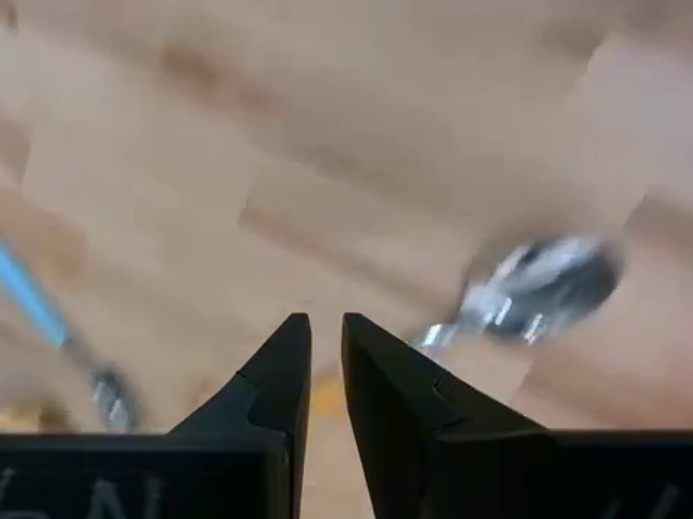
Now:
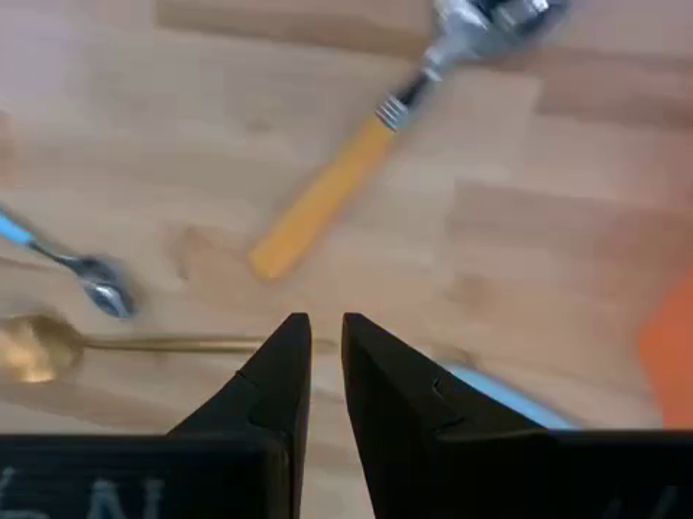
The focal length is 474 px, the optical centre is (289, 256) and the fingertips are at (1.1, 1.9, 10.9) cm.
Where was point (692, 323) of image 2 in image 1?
out of view
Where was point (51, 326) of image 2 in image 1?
[53, 418]
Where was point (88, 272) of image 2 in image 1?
[104, 386]
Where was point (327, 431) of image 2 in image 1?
out of view
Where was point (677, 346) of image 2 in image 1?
out of view
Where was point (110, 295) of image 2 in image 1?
[117, 411]
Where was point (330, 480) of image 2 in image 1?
out of view
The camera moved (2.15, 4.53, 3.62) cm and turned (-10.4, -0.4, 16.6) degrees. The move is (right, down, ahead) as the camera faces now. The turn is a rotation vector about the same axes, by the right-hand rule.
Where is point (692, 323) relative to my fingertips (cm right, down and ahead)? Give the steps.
Match in image 1: out of view, so can't triangulate
Depth by eye ≈ 18.7 cm
Right of the camera ≈ 16.1 cm
Down from the camera ≈ 2.7 cm
From the fingertips = (right, down, depth) - fingertips = (16.1, 2.7, 18.7) - (1.1, 1.9, 10.9) = (15.0, 0.8, 7.8) cm
Between the fingers? no
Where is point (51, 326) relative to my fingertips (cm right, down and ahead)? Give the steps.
Match in image 1: (53, 418)
Lens distortion: small
With the camera's turn undone = (53, 418) rotated by (10.4, 0.4, -16.6) degrees = (111, 383)
Disparity in x = 111 - 51 = 60 px
Pixels from centre = 111 - 289 = -178 px
Depth = (focal length × move right - pixels from centre × move ahead) / disparity = (474 × 2.15 - (-178) × 3.62) / 60 = (1019.1 - (-644.36)) / 60 = 1663.46 / 60 = 27.7 cm
Right of the camera = (x - centre x) × depth / focal length = (51 - 289) × 27.7 / 474 = -13.9 cm
Down from the camera = (y - centre y) × depth / focal length = (326 - 256) × 27.7 / 474 = 4.1 cm
From the fingertips = (right, down, depth) - fingertips = (-13.9, 4.1, 27.7) - (1.1, 1.9, 10.9) = (-15.0, 2.2, 16.8) cm
Between the fingers? no
